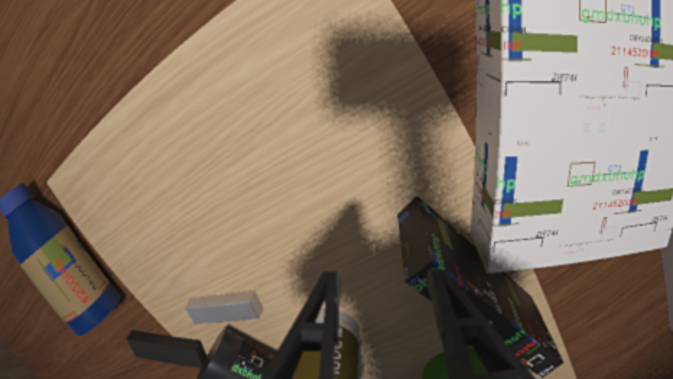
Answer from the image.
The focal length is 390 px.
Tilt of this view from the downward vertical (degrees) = 25
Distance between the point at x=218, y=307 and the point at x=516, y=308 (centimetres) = 19.6
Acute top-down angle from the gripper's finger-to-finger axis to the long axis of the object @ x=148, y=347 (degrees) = 3
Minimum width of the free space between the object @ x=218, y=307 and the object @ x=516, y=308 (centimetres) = 11.6
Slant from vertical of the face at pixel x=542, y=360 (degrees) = 90
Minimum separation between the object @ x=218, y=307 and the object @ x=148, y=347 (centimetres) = 3.2
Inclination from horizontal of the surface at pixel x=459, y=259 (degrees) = 90
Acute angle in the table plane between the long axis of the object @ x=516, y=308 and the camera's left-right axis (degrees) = 41
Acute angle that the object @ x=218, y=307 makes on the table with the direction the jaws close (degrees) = 15
